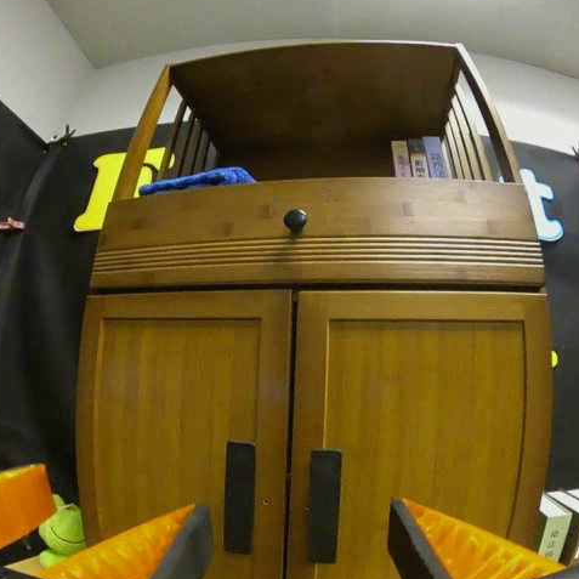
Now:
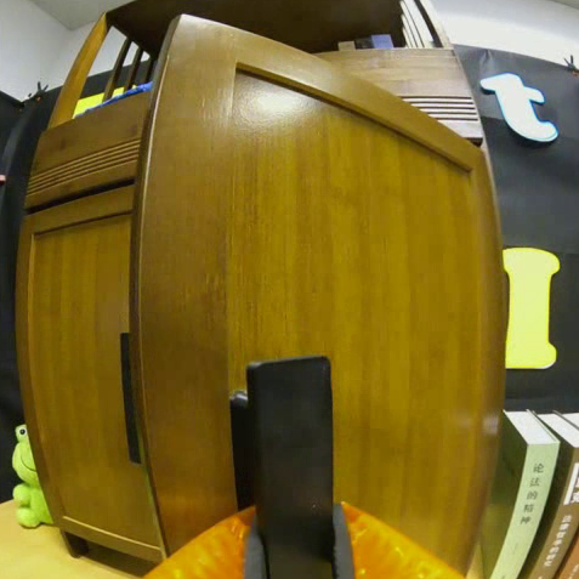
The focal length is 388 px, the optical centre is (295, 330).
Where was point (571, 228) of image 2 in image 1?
[567, 324]
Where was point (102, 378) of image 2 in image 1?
[185, 473]
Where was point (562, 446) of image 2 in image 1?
[574, 515]
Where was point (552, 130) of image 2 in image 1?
[558, 228]
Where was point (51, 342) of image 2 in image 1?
[123, 433]
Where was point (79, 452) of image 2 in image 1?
hidden
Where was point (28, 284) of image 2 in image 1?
[96, 369]
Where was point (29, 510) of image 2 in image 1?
hidden
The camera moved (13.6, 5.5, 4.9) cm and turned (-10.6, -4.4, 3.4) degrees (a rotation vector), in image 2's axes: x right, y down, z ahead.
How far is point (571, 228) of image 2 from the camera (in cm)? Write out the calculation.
Match in image 1: (567, 324)
Lens distortion: too large to triangulate
Depth ≈ 77.2 cm
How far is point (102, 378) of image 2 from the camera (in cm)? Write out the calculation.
Match in image 1: (185, 473)
Lens distortion: too large to triangulate
Depth ≈ 40.9 cm
